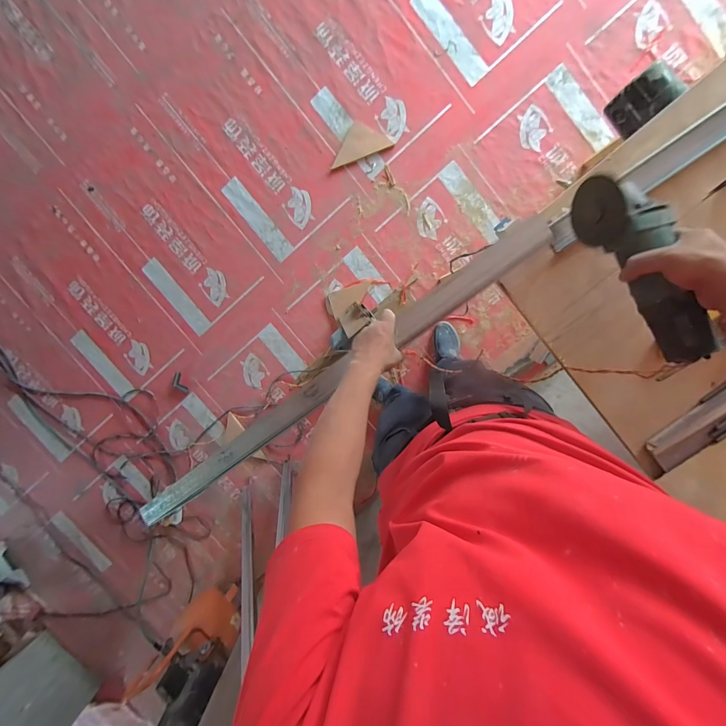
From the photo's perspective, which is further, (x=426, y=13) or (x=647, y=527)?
(x=426, y=13)

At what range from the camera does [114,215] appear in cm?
147.2

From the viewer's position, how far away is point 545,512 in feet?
0.897

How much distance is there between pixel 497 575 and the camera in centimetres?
22.9

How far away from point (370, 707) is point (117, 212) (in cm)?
188.3

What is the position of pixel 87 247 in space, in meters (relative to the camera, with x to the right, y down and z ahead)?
(-1.246, -0.521, 1.503)

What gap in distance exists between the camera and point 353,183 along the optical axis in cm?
141.9

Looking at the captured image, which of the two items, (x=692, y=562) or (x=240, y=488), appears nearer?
(x=692, y=562)

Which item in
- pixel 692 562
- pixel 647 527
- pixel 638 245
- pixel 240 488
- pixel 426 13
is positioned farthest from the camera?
pixel 240 488

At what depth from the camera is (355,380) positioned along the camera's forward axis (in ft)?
1.737

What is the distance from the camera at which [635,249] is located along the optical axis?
462 mm

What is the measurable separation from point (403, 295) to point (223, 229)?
0.860 meters

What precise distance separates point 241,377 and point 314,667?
1522 mm

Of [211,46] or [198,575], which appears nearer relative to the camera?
[211,46]

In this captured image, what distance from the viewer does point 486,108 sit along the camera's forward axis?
1351 mm

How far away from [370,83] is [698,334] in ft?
4.907

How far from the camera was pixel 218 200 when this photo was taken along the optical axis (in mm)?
1465

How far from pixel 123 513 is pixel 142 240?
57.85 inches

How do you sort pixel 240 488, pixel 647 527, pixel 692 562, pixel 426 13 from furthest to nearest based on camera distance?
1. pixel 240 488
2. pixel 426 13
3. pixel 647 527
4. pixel 692 562

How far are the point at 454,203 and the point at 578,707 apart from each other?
1.539 meters

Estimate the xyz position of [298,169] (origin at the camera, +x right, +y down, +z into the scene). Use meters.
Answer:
(-0.274, -0.825, 1.418)

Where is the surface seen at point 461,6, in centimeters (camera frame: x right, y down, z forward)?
(38.3, -138.7, 129.3)

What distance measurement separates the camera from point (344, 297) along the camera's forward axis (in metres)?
1.501
